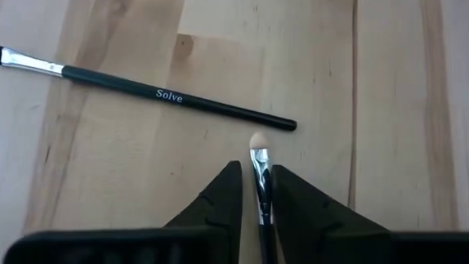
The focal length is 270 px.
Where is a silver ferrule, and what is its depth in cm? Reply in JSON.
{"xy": [14, 60], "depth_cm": 11.8}
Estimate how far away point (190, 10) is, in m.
0.13
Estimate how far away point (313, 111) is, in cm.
11.8
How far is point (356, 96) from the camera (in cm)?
12.1
